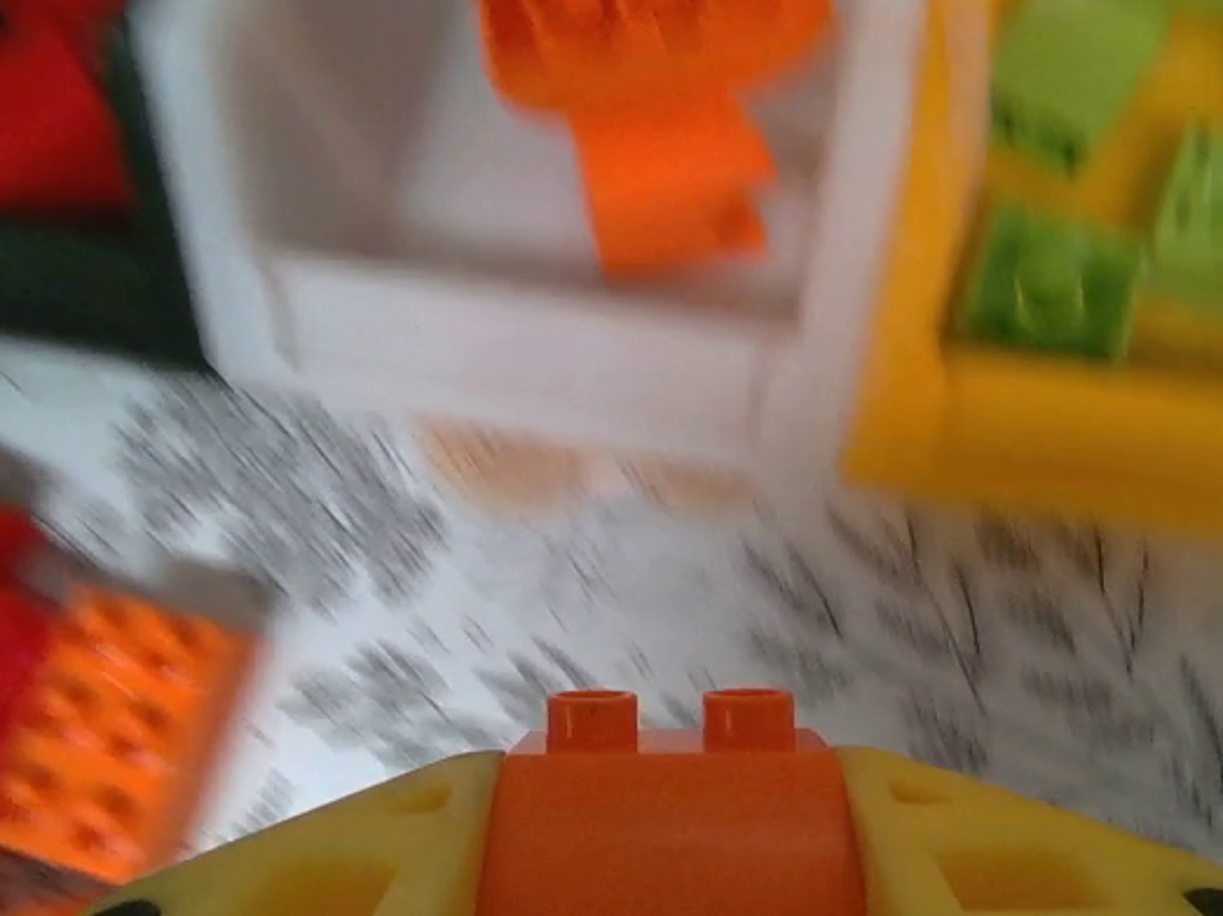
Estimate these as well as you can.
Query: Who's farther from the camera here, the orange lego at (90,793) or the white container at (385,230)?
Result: white container
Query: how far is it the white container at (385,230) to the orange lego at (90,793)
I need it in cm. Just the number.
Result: 13.0
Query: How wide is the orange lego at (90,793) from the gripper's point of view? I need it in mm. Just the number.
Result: 36
